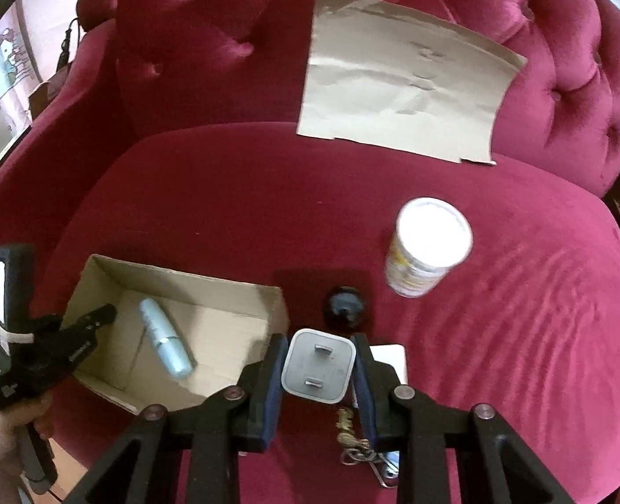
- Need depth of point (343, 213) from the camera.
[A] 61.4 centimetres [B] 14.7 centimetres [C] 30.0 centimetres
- [C] 30.0 centimetres
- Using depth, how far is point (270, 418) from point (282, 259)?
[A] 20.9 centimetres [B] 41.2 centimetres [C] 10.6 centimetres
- [A] 20.9 centimetres
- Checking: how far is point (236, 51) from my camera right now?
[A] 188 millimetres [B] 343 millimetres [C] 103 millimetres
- [B] 343 millimetres
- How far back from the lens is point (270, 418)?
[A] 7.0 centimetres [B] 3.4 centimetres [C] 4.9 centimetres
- [A] 7.0 centimetres
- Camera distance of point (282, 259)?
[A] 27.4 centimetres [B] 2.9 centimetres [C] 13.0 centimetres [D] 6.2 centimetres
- [A] 27.4 centimetres
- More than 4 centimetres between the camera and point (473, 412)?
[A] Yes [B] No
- [A] Yes
